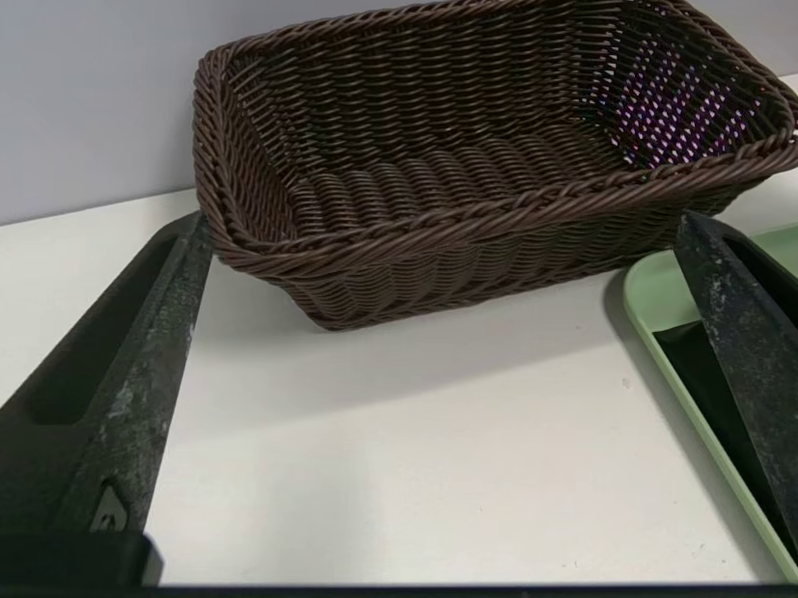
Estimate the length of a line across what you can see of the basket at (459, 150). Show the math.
True span ≈ 29.4 cm
Edges: (200, 200), (784, 85)
Apparent span = √((784 − 200)² + (200 − 85)²) = 595 px
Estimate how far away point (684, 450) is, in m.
0.289
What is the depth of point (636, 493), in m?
0.277
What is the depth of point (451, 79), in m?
0.421
